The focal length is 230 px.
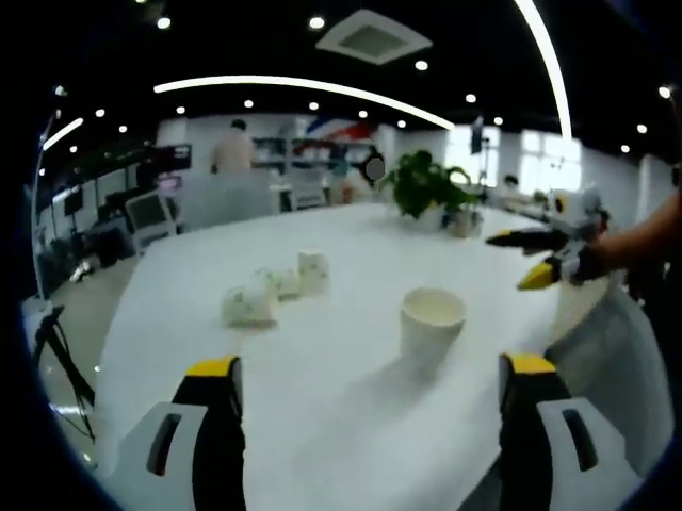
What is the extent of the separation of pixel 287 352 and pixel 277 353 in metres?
0.014

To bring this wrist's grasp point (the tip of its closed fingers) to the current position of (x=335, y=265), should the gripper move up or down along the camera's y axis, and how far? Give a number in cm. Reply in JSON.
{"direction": "up", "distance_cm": 4.1}

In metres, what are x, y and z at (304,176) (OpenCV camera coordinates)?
(-0.843, -1.196, 2.929)

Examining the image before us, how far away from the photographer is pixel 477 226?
0.837m

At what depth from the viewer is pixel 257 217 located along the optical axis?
105.7 cm

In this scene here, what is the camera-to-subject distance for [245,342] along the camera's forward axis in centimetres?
28.9

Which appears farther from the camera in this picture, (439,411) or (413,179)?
(413,179)

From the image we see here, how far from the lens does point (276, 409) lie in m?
0.197

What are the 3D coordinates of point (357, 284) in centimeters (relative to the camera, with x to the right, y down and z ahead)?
(-1.5, 4.8, 47.3)

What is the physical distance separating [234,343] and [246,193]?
0.955 m

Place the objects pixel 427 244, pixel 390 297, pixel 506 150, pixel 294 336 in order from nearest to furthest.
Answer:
pixel 294 336 → pixel 390 297 → pixel 427 244 → pixel 506 150

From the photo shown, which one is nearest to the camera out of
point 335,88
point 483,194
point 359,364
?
point 359,364

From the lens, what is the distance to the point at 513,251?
722 mm

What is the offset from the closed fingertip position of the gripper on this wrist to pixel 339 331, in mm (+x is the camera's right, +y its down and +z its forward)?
(-36, 56, 210)

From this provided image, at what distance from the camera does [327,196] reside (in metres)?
3.090

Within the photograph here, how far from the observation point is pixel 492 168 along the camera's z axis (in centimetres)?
469.1

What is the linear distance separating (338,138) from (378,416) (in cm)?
622.5

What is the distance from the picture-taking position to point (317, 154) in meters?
5.115

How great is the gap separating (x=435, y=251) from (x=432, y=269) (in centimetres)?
13.9

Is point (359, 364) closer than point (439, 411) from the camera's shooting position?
No

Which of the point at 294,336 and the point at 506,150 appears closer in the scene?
the point at 294,336

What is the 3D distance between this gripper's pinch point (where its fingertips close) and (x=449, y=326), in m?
0.110

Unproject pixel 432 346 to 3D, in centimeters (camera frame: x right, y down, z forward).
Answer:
(6.8, 8.5, 21.0)

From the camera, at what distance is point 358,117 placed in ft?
17.909

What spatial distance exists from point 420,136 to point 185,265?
6.917 meters

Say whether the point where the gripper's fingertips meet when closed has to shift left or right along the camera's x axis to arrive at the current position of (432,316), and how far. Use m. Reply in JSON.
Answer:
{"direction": "right", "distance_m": 0.080}

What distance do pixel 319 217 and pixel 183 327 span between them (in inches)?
32.77
